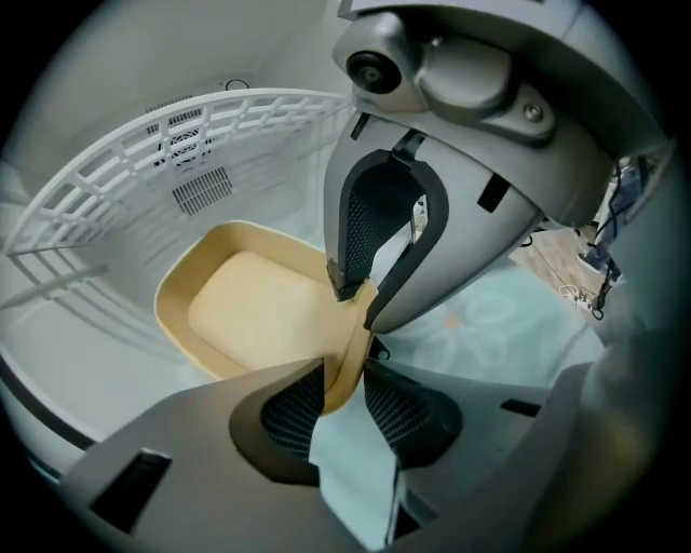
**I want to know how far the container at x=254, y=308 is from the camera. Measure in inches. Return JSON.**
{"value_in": 5.1}

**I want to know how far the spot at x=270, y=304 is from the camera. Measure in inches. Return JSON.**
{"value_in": 5.3}

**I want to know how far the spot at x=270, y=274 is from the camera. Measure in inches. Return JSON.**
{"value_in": 5.7}

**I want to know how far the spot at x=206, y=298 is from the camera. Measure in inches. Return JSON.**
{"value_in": 5.0}

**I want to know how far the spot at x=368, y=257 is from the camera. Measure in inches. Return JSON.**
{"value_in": 4.7}

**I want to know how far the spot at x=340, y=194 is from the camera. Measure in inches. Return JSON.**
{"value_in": 3.7}

